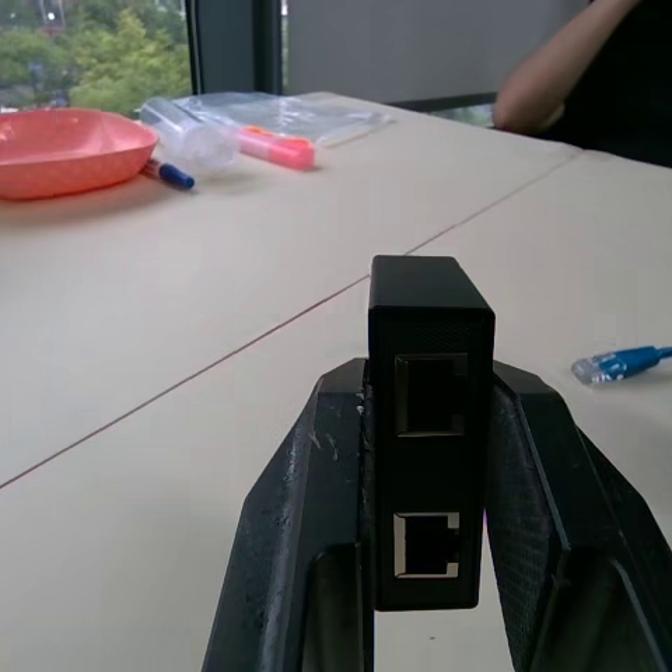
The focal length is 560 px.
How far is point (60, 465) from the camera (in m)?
0.192
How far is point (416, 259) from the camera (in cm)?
11.0
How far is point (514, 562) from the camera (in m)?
0.070
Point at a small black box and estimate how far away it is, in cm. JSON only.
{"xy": [429, 447], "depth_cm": 8.6}
